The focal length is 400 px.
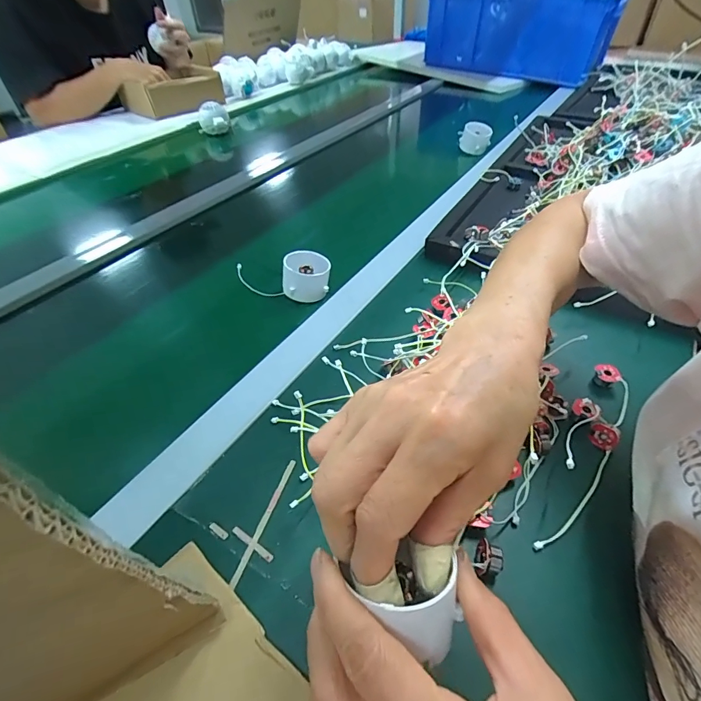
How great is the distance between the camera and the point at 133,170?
0.788m

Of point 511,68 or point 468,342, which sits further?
point 511,68

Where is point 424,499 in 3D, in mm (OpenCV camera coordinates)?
(26, 51, 137)

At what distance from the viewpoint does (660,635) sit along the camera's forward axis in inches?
6.91

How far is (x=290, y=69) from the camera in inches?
44.93

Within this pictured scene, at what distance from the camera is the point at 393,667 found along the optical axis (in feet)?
0.405

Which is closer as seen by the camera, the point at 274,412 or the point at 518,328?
the point at 518,328

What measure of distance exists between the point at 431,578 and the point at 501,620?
3.1 centimetres

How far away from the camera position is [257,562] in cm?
24.7

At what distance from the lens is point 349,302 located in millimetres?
432

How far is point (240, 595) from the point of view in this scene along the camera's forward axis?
233 millimetres

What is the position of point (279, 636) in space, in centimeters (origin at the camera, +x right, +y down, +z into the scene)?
(-3.9, 15.7, 21.8)

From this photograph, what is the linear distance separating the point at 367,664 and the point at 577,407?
269 mm

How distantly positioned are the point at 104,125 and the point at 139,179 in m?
0.303

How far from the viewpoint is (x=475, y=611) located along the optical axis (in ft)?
0.507

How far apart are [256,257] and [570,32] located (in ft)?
3.297

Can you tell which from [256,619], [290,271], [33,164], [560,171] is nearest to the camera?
[256,619]

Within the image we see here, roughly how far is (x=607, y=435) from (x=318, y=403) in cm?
22.1

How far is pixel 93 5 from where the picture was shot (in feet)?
3.390

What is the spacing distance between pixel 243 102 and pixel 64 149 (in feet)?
1.518

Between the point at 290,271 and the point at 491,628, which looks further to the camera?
the point at 290,271

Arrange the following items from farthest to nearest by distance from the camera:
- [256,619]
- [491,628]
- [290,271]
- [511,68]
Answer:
[511,68] > [290,271] > [256,619] > [491,628]

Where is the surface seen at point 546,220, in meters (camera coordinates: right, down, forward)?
(0.142, -0.095, 0.290)
